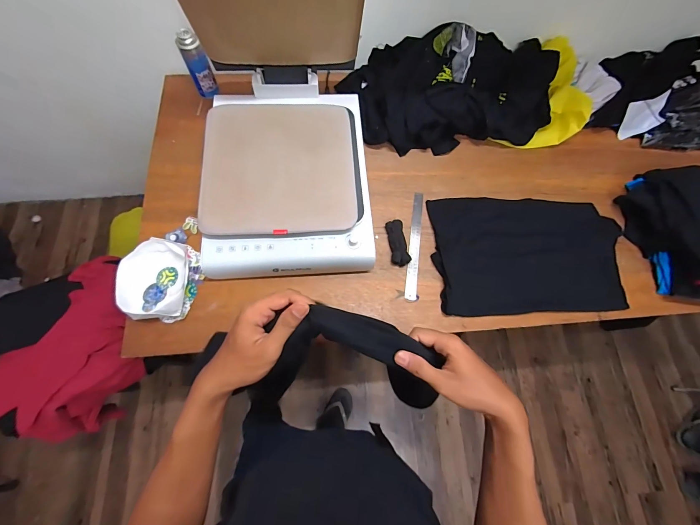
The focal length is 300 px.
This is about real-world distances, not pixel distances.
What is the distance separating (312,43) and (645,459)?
2.200 metres

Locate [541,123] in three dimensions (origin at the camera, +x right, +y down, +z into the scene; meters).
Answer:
(0.602, -0.437, 0.951)

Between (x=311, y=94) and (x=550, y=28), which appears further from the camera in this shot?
(x=550, y=28)

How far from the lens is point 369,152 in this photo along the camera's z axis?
96.9 centimetres

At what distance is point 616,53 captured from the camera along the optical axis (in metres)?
1.047

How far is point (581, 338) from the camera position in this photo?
1.557 meters

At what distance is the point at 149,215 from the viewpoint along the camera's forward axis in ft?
2.720

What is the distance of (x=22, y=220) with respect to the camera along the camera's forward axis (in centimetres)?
164.6

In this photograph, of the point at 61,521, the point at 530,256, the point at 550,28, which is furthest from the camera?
the point at 61,521

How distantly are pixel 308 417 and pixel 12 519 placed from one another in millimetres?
1179

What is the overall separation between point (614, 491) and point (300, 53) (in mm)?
2190

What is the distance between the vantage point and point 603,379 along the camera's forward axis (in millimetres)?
1520

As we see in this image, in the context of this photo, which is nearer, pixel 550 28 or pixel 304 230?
pixel 304 230

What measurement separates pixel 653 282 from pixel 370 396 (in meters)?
1.123

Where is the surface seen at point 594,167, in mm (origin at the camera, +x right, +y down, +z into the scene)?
(783, -304, 969)

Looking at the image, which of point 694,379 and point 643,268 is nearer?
point 643,268

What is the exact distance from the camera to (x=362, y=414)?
143.3 cm

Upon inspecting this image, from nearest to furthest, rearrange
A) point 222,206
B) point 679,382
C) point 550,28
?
1. point 222,206
2. point 550,28
3. point 679,382

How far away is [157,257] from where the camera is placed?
774 millimetres

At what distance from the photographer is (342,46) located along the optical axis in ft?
2.676

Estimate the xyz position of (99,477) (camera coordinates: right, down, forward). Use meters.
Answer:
(-1.057, 0.904, 1.277)

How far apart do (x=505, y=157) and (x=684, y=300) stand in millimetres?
613

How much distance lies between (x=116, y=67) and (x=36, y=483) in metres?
1.860
